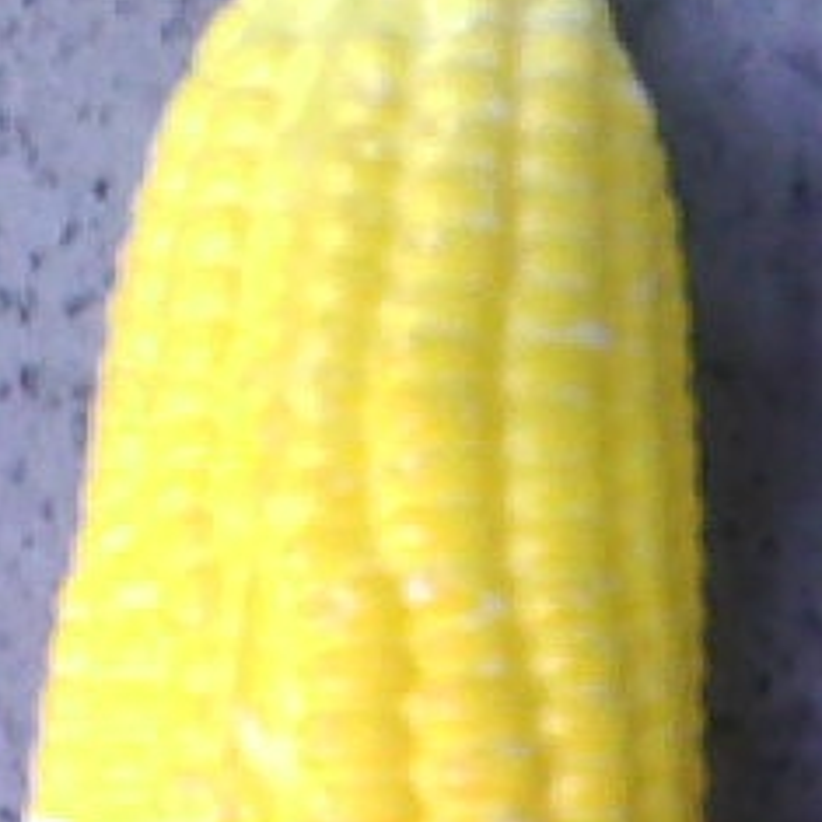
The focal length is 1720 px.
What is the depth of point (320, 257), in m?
0.111
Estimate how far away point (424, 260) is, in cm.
11.0
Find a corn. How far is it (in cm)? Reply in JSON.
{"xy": [379, 659], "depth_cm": 10.5}
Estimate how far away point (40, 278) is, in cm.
16.0
